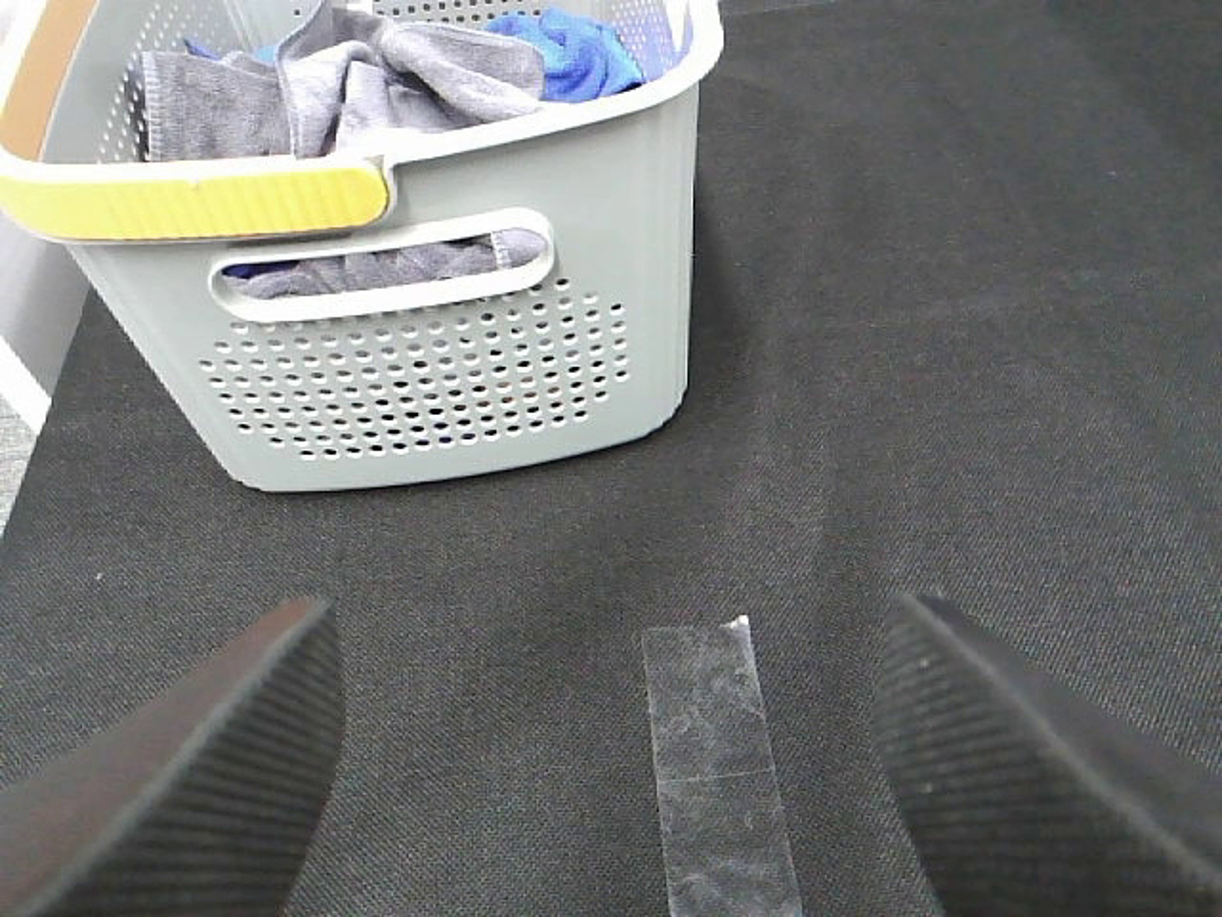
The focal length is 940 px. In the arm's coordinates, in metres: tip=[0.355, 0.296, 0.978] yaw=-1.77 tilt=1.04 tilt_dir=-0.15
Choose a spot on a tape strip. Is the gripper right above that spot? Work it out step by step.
Tape strip: pixel (716, 763)
Where the gripper would land: below the picture
Error right in the picture ≈ 0.025 m
Error up in the picture ≈ 0.067 m
Picture right, in the arm's axes = (cos(yaw), sin(yaw)) = (cos(-1.77), sin(-1.77)) = (-0.198, -0.980)
Picture up, in the arm's axes = (-sin(yaw), cos(yaw)) = (0.980, -0.198)
Move = error right · picture right + error up · picture up = 0.025 · (-0.198, -0.980) + 0.067 · (0.980, -0.198) = (0.061, -0.038) m
Goal = tip + move = (0.355, 0.296) + (0.061, -0.038) = (0.416, 0.258) m
Distance to move = √(0.061² + (-0.038)²) = 0.072 m
Lined up (within 0.02 m)? 0.072 ≥ 0.02, so no
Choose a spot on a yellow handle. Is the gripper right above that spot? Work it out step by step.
Yellow handle: pixel (191, 191)
Where the gripper would land: below the picture
Error right in the picture ≈ -0.134 m
Error up in the picture ≈ 0.191 m
Picture right, in the arm's axes = (cos(yaw), sin(yaw)) = (cos(-1.77), sin(-1.77)) = (-0.198, -0.980)
Picture up, in the arm's axes = (-sin(yaw), cos(yaw)) = (0.980, -0.198)
Move = error right · picture right + error up · picture up = -0.134 · (-0.198, -0.980) + 0.191 · (0.980, -0.198) = (0.214, 0.094) m
Goal = tip + move = (0.355, 0.296) + (0.214, 0.094) = (0.569, 0.390) m
Distance to move = √(0.214² + 0.094²) = 0.234 m
Lined up (within 0.02 m)? 0.234 ≥ 0.02, so no
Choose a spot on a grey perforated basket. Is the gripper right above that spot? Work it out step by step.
Grey perforated basket: pixel (438, 365)
Where the gripper would land: below the picture
Error right in the picture ≈ -0.078 m
Error up in the picture ≈ 0.201 m
Picture right, in the arm's axes = (cos(yaw), sin(yaw)) = (cos(-1.77), sin(-1.77)) = (-0.198, -0.980)
Picture up, in the arm's axes = (-sin(yaw), cos(yaw)) = (0.980, -0.198)
Move = error right · picture right + error up · picture up = -0.078 · (-0.198, -0.980) + 0.201 · (0.980, -0.198) = (0.212, 0.037) m
Goal = tip + move = (0.355, 0.296) + (0.212, 0.037) = (0.567, 0.333) m
Distance to move = √(0.212² + 0.037²) = 0.215 m
Lined up (within 0.02 m)? 0.215 ≥ 0.02, so no
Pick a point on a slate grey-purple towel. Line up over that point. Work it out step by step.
Slate grey-purple towel: pixel (365, 86)
Where the gripper would land: below the picture
Error right in the picture ≈ -0.129 m
Error up in the picture ≈ 0.370 m
Picture right, in the arm's axes = (cos(yaw), sin(yaw)) = (cos(-1.77), sin(-1.77)) = (-0.198, -0.980)
Picture up, in the arm's axes = (-sin(yaw), cos(yaw)) = (0.980, -0.198)
Move = error right · picture right + error up · picture up = -0.129 · (-0.198, -0.980) + 0.370 · (0.980, -0.198) = (0.388, 0.053) m
Goal = tip + move = (0.355, 0.296) + (0.388, 0.053) = (0.743, 0.349) m
Distance to move = √(0.388² + 0.053²) = 0.392 m
Already lined up (within 0.02 m)? 0.392 ≥ 0.02, so no
